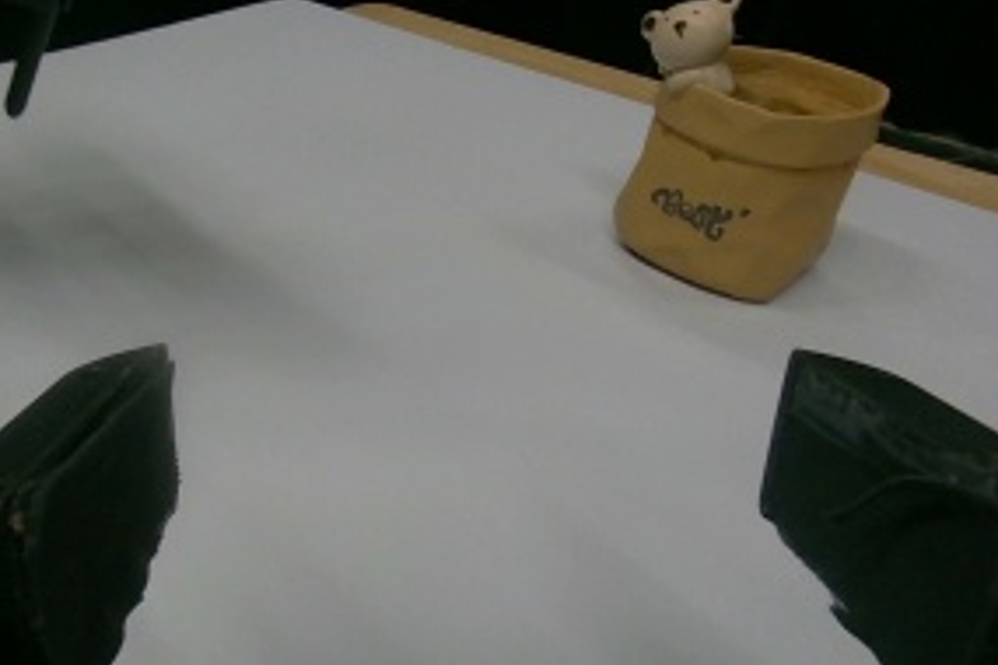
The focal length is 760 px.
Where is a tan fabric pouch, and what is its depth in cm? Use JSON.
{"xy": [744, 173], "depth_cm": 27.2}
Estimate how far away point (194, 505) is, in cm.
22.5
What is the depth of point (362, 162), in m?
0.406
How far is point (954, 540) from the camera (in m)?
0.064
